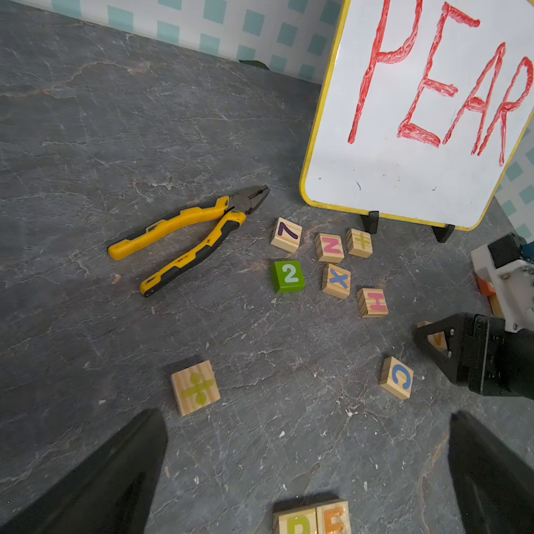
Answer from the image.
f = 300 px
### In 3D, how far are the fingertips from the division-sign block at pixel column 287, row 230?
It measures 25.8 centimetres.

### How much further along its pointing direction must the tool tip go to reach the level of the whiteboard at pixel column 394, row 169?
Approximately 33.1 centimetres.

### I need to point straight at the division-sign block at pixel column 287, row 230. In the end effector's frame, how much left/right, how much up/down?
Move 1.9 centimetres left and 3.8 centimetres down.

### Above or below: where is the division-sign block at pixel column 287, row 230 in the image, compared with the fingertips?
The division-sign block at pixel column 287, row 230 appears above the fingertips in the image.

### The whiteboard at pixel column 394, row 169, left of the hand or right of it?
The whiteboard at pixel column 394, row 169? right.

